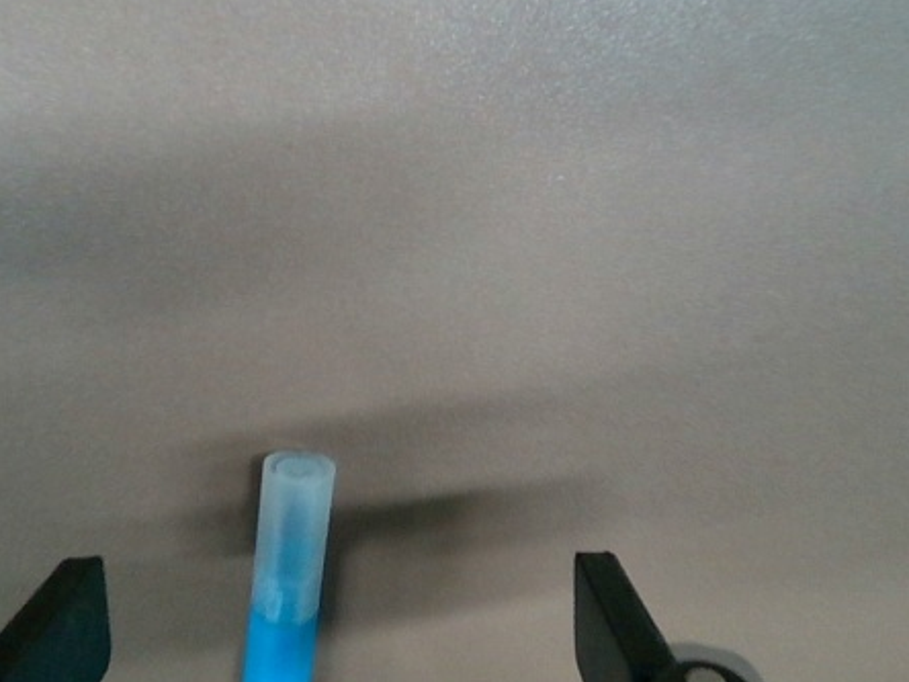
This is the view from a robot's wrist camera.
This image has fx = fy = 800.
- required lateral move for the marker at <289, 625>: Left
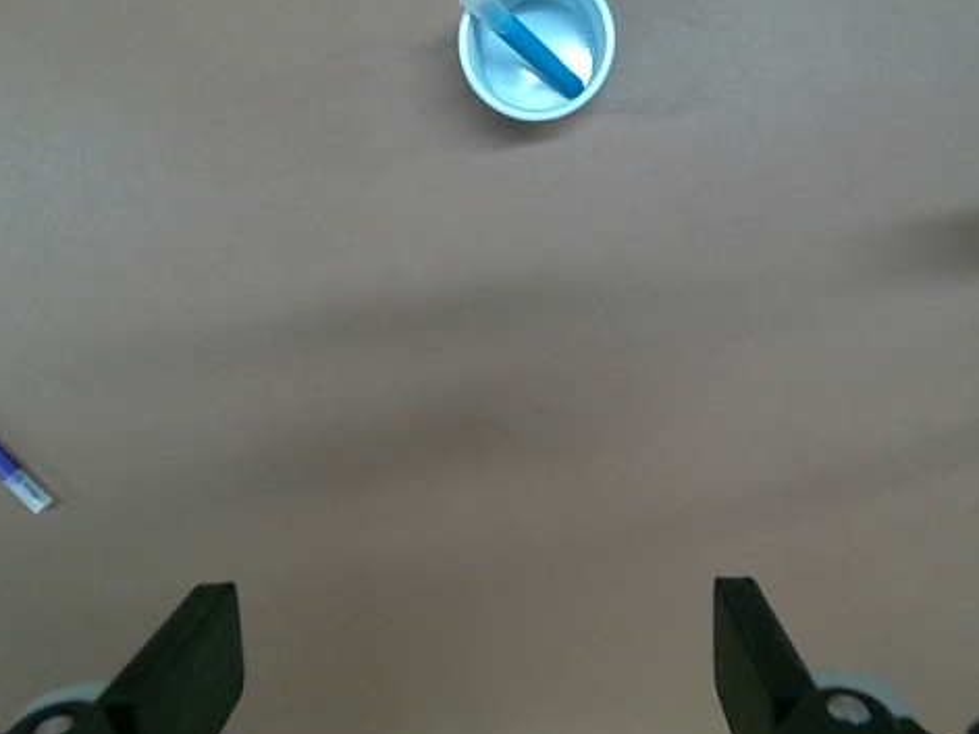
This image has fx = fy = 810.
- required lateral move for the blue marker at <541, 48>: Right
